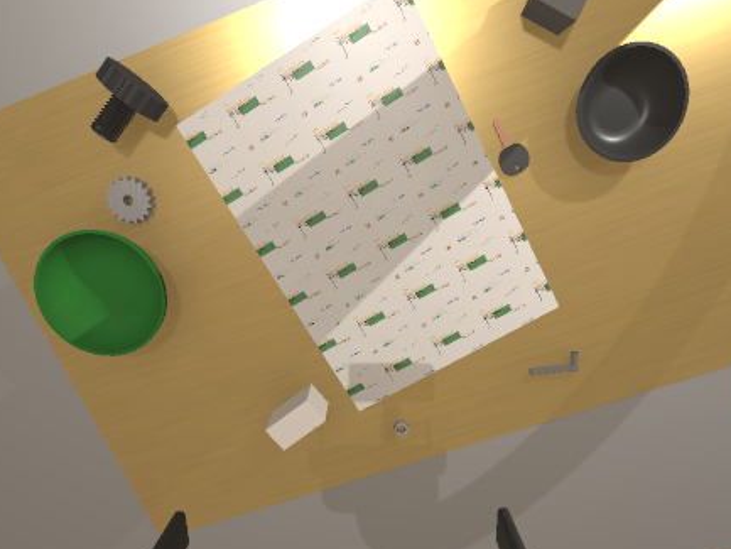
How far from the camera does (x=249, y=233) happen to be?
0.398 m

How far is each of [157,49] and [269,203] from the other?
0.142 meters

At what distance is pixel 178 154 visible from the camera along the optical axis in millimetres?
387

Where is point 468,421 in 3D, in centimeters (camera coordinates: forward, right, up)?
(43.1, 10.1, -14.6)

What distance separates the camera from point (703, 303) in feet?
1.345

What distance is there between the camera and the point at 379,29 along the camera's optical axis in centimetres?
37.0

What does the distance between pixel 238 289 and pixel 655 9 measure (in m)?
0.402

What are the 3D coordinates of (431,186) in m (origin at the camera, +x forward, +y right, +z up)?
(0.391, 0.056, 0.072)

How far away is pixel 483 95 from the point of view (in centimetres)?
37.9

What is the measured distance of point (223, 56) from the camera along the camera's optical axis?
374 mm

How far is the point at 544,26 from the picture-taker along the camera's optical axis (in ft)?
1.203

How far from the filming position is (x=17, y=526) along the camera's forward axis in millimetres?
453

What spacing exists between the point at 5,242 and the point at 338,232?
0.290 m

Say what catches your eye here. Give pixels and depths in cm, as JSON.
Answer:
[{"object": "block", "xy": [297, 418], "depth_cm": 39.1}, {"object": "bowl", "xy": [100, 293], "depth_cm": 40.3}, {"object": "hex key", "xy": [557, 367], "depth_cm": 41.5}, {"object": "bolt", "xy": [125, 100], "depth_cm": 33.7}, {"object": "gear", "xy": [124, 205], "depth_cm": 38.4}]
